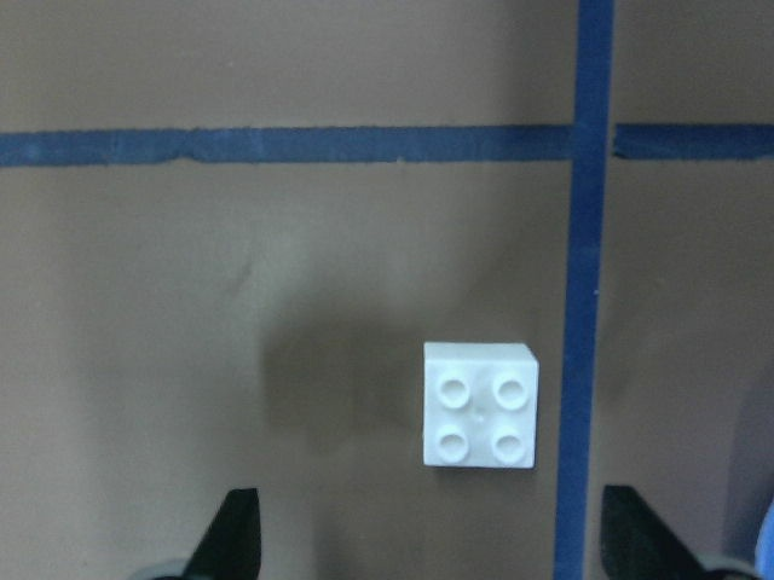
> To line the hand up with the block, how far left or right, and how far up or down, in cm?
1.2 right / 3.2 up
